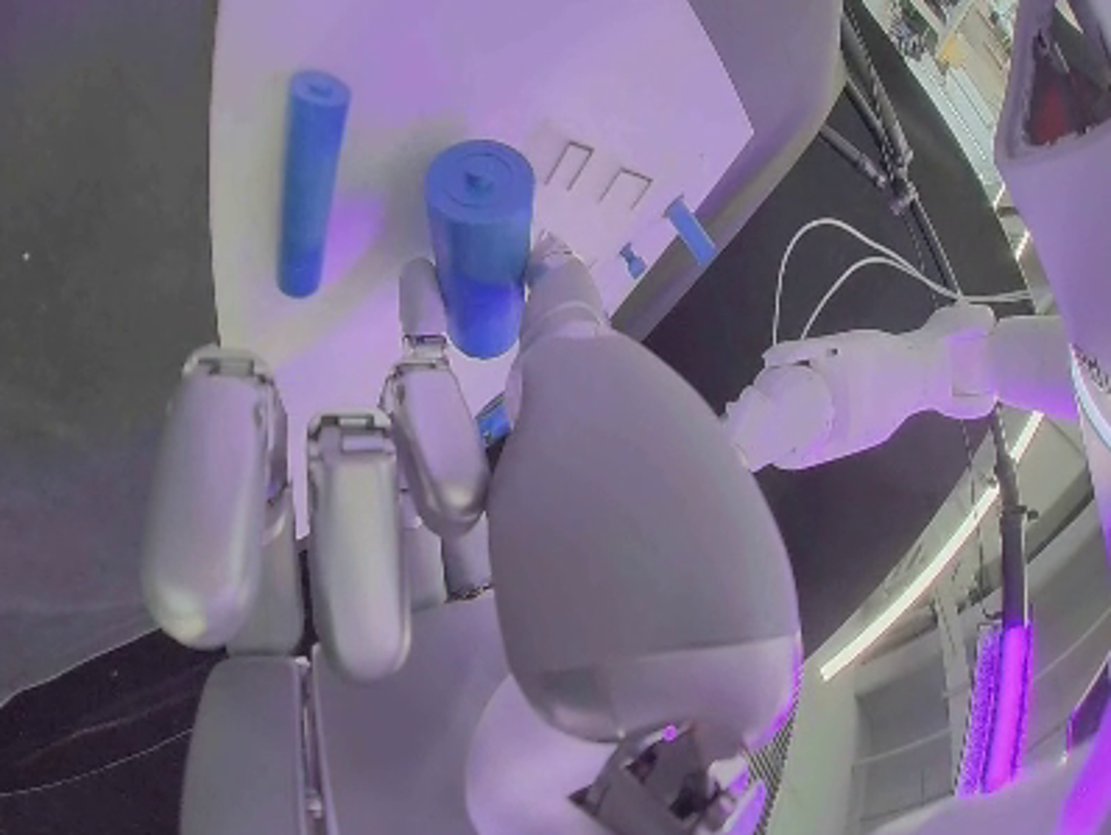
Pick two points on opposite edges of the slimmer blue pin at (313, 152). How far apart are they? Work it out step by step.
True span ~ 4.9 cm
Edges: (297, 298), (322, 73)
Span in pixels = sqrt((322 - 297)**2 + (298 - 73)**2) = 226 px
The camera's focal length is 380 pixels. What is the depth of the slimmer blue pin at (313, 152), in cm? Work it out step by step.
Distance = focal length * true span / span in pixels = 380 * 4.9 / 226 = 8.2 cm
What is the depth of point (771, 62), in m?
0.204
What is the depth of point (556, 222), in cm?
16.7
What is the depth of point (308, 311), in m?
0.126
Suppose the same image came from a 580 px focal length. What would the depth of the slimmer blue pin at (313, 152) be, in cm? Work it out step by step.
Distance = focal length * true span / span in pixels = 580 * 4.9 / 226 = 12.6 cm
